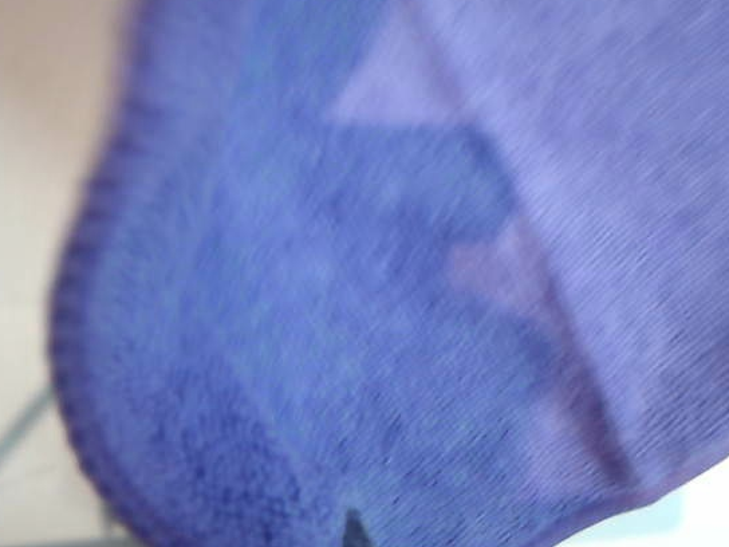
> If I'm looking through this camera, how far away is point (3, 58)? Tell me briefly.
Looks like 135 millimetres.
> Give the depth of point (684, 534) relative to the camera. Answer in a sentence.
Its depth is about 169 millimetres.
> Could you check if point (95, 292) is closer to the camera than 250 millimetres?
Yes.
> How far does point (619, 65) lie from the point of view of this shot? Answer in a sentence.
I'd estimate 152 millimetres.
